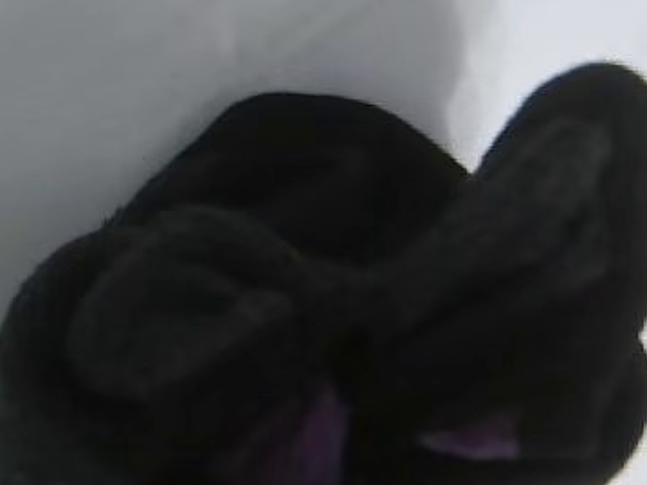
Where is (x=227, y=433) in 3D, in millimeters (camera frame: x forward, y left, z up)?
(92, 10, -19)

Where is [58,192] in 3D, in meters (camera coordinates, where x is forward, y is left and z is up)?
(0.148, 0.043, 0.008)

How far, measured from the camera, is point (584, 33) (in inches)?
6.60

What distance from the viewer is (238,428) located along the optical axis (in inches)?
3.64

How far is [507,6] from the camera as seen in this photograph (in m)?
0.163

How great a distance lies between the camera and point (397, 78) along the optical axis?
16.2cm

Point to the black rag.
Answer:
(312, 377)

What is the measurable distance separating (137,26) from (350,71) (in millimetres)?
37

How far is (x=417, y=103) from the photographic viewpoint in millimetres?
164

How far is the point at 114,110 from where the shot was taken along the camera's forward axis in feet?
0.483

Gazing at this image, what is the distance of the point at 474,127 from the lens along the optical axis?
0.168m

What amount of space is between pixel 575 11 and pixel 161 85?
0.242 feet

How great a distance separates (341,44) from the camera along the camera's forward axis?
15.7 cm
